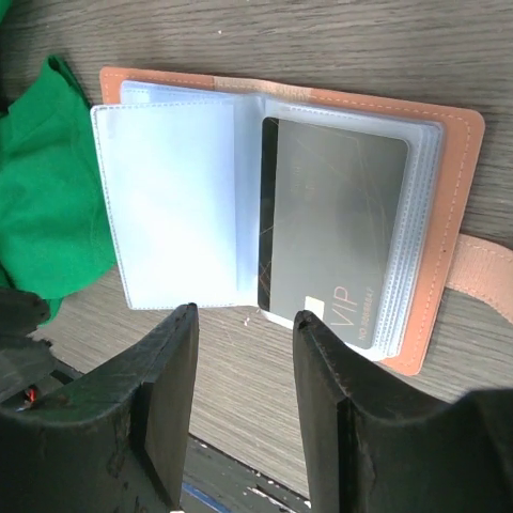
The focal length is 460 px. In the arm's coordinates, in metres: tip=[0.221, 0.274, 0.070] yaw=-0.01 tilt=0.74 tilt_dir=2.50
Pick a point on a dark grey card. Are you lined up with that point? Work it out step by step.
Dark grey card: pixel (333, 224)
Where the gripper would land, going straight down: (317, 263)
Gap right in the image ≈ 0.005 m
Gap up in the image ≈ 0.017 m
Image right, in the arm's axes = (cos(yaw), sin(yaw)) = (cos(-0.01), sin(-0.01)) = (1.000, -0.010)
Image up, in the arm's axes = (-sin(yaw), cos(yaw)) = (0.010, 1.000)
Move = gap right × image right + gap up × image up = 0.005 × (1.000, -0.010) + 0.017 × (0.010, 1.000) = (0.005, 0.017) m
New position = tip + move = (0.221, 0.274) + (0.005, 0.017) = (0.226, 0.291) m
Length of the move = √(0.005² + 0.017²) = 0.018 m
Lined up (within 0.02 m)? 0.018 < 0.02, so yes
